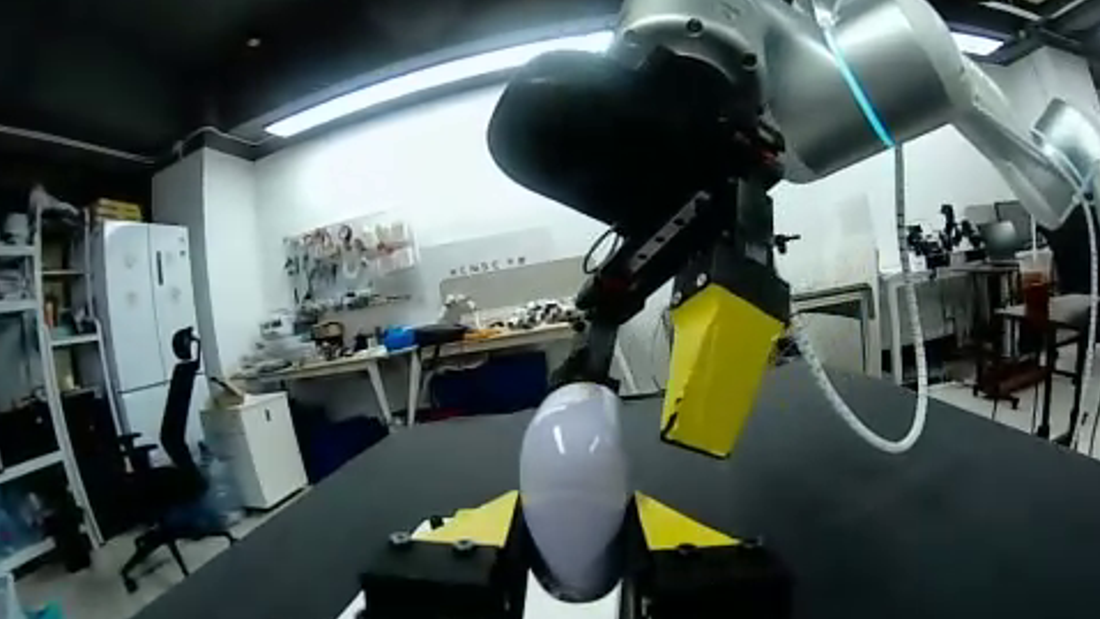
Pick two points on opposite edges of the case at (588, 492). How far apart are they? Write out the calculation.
Real span ≈ 2.6 cm
Endpoints: (518, 492), (629, 492)
Span in the image = 629 - 518 = 111 px
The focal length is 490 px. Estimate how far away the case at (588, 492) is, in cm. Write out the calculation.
Depth = focal length * real span / span in the image = 490 * 2.6 / 111 = 11.5 cm
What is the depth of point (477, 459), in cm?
52.3
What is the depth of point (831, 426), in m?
0.428
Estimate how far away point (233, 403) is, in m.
2.112
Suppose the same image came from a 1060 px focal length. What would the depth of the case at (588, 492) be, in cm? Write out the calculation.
Depth = focal length * real span / span in the image = 1060 * 2.6 / 111 = 24.8 cm
